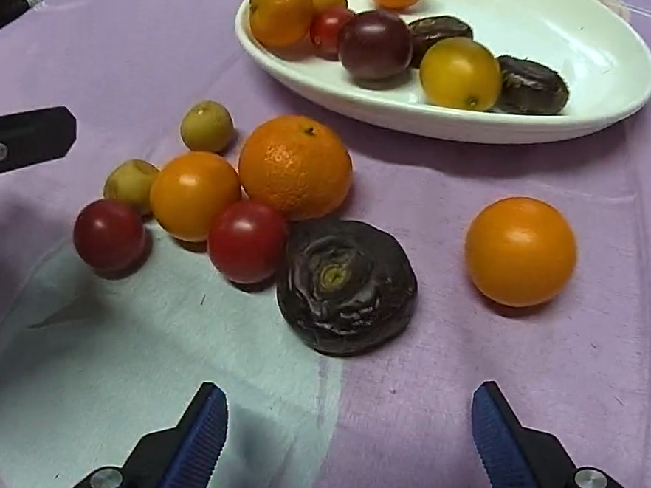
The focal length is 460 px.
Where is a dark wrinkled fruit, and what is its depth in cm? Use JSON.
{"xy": [346, 281], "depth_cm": 14.0}
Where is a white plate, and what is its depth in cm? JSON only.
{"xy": [518, 12], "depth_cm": 28.5}
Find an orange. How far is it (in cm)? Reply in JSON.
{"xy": [518, 248], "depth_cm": 13.7}
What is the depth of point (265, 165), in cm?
16.1
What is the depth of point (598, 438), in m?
0.13
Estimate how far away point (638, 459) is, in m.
0.12
